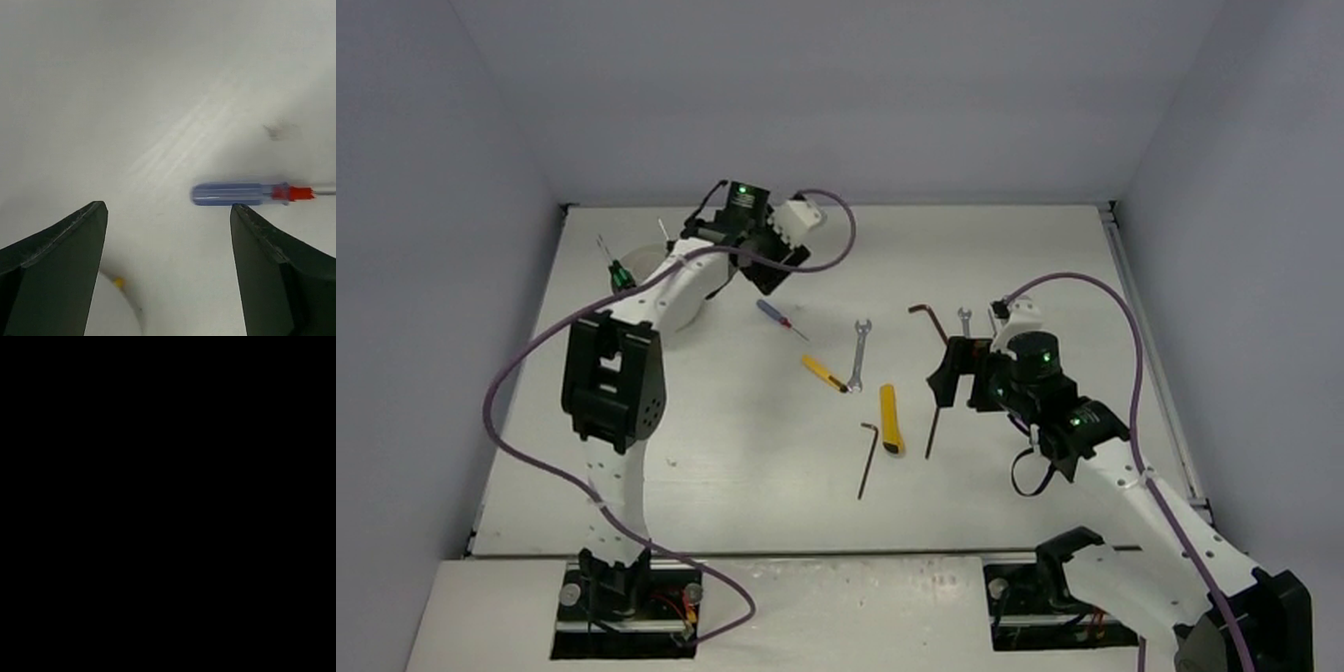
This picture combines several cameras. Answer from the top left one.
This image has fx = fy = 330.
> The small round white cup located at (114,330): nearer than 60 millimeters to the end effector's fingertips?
No.
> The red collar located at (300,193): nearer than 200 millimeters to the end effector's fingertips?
Yes.
